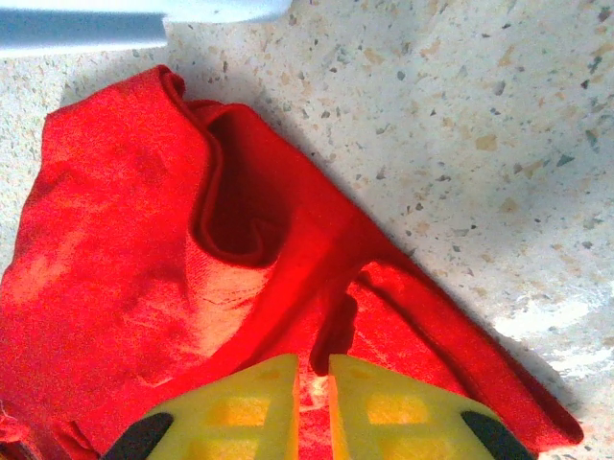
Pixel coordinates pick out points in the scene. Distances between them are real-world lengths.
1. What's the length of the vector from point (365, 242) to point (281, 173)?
Roughly 34 millimetres.
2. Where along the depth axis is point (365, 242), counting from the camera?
Maybe 117 millimetres.
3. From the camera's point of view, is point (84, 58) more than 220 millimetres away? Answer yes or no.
no
